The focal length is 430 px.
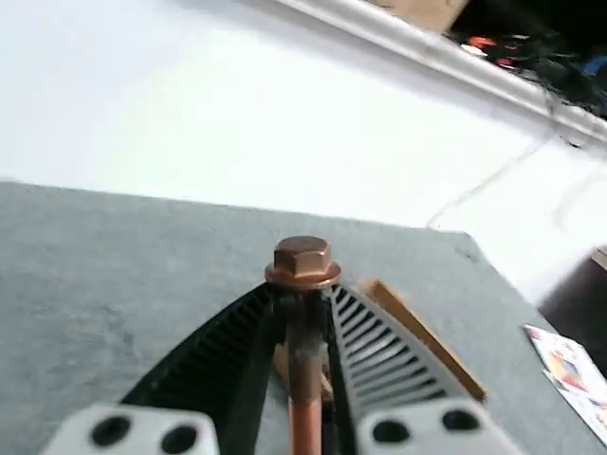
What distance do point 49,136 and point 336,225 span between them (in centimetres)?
38.1

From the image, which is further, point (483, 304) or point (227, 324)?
point (483, 304)

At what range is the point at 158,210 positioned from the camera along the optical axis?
1.575ft

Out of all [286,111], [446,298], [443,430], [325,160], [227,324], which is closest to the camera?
[443,430]

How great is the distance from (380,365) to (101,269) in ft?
1.14

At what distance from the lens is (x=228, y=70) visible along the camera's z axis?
16.66 inches

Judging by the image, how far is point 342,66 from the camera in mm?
477

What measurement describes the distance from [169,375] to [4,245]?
345mm

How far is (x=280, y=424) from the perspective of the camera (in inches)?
12.90

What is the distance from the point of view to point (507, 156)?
0.72 m

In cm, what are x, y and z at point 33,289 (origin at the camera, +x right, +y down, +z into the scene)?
(-20.9, 4.8, 33.3)

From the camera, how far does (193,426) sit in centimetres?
7.5

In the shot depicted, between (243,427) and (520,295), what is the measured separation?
2.386 feet

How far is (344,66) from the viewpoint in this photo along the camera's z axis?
47.9 cm

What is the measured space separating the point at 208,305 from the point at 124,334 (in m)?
0.08

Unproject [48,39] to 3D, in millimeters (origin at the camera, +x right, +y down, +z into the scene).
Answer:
(-204, -152, 344)

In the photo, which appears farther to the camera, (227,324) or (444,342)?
(444,342)

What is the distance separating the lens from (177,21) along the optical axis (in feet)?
1.24

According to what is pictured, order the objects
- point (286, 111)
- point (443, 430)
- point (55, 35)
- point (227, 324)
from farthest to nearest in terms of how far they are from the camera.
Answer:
point (286, 111) > point (55, 35) > point (227, 324) > point (443, 430)

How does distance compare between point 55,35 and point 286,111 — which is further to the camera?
point 286,111

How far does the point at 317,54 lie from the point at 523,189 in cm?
53.2

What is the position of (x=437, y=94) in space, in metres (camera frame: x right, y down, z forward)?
(0.178, -0.176, 0.564)

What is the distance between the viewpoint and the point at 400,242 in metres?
0.68
